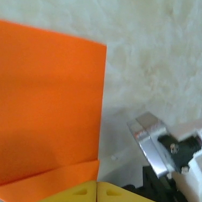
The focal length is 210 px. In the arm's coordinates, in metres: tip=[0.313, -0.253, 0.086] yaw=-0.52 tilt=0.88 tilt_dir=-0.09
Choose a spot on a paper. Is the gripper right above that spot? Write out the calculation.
Paper: pixel (39, 102)
Where the gripper would land: (18, 156)
Offset right in the image ≈ 0.016 m
Offset up in the image ≈ 0.036 m
Image right, in the arm's axes = (cos(yaw), sin(yaw)) = (cos(-0.52), sin(-0.52)) = (0.868, -0.497)
Image up, in the arm's axes = (-sin(yaw), cos(yaw)) = (0.497, 0.868)
Move = offset right * image right + offset up * image up = 0.016 * (0.868, -0.497) + 0.036 * (0.497, 0.868) = (0.032, 0.023) m
Target = tip + move = (0.313, -0.253) + (0.032, 0.023) = (0.345, -0.230) m
Length of the move = sqrt(0.032^2 + 0.023^2) = 0.039 m
Lined up (within 0.02 m)? 0.039 >= 0.02, so no
